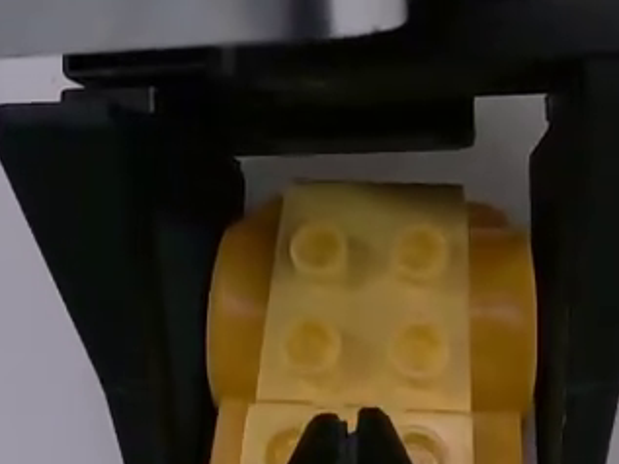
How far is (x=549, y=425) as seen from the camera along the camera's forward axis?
0.372 ft

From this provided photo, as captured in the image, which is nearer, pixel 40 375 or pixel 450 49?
pixel 450 49

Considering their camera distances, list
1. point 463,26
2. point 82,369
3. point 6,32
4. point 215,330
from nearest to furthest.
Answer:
1. point 6,32
2. point 463,26
3. point 215,330
4. point 82,369

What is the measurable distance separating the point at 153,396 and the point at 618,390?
0.068 metres

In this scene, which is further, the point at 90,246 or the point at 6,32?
the point at 90,246

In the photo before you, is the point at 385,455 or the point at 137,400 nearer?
the point at 385,455

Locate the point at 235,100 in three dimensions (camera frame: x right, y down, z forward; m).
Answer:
(-0.013, -0.024, 0.139)

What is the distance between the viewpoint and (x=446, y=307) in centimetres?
10.9

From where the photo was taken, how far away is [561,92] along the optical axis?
100mm

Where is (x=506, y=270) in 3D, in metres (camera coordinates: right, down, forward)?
(0.029, 0.005, 0.110)

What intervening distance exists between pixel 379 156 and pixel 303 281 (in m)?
0.071

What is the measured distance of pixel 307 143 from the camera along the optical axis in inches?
5.78

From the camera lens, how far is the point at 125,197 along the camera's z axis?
0.108m

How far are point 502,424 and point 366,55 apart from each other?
0.056 meters

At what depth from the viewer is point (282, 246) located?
114 millimetres

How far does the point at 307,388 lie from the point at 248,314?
0.015 m

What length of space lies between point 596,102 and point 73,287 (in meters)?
0.077

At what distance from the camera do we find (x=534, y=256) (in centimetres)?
12.1

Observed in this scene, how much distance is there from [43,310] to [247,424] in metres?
0.079

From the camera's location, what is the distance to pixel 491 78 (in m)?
0.098

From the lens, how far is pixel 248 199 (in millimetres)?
175

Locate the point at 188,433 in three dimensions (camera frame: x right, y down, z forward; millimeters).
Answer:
(-19, 31, 123)

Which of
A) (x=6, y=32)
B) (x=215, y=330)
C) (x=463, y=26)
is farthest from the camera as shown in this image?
(x=215, y=330)
